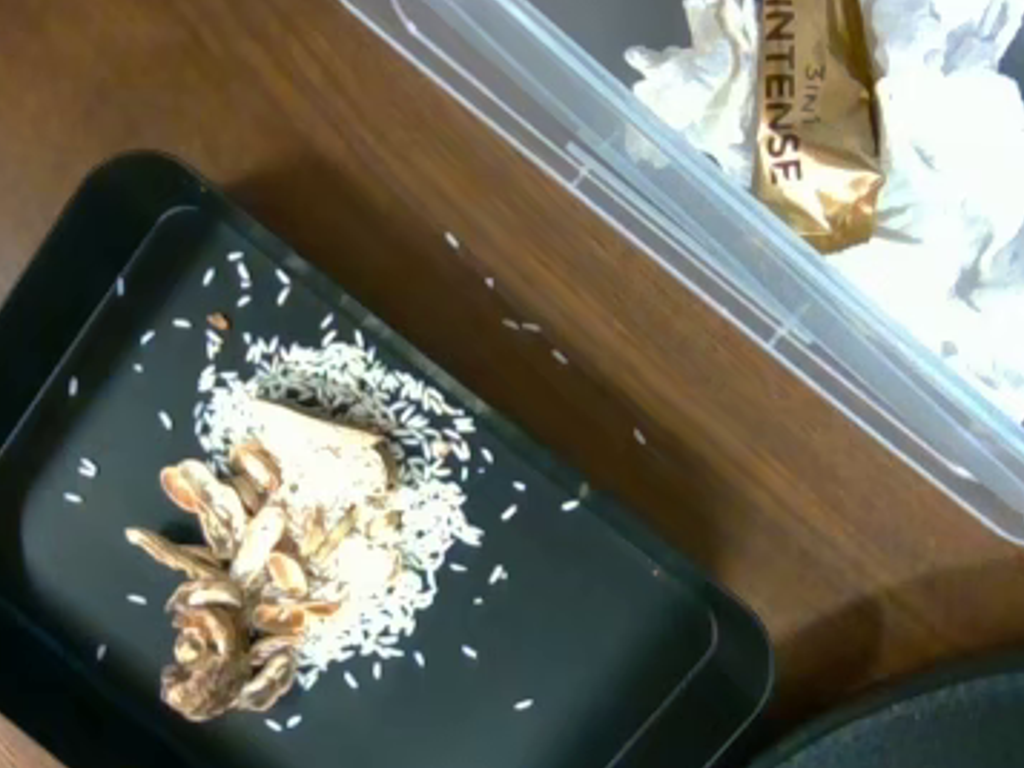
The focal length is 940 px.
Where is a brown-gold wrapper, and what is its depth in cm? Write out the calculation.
Pixel: (816, 110)
Edges: (758, 118), (876, 118)
Apparent size = 876 - 758 = 118 px
Actual size ≈ 3.5 cm
Distance = focal length * actual size / apparent size = 940 * 3.5 / 118 = 27.9 cm
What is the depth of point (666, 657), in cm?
32.8
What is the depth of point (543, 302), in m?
0.321
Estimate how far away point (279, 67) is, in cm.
32.2
